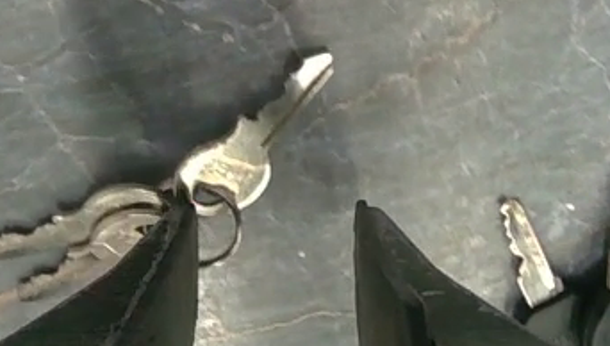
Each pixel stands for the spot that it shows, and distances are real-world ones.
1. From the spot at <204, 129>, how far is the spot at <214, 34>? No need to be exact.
About 20 mm.
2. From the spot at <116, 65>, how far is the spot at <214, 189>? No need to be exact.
About 33 mm.
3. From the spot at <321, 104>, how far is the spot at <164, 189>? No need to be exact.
About 35 mm.
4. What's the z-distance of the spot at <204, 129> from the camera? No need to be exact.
About 143 mm.
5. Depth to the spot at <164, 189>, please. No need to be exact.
About 150 mm.
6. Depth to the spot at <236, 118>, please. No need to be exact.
About 142 mm.
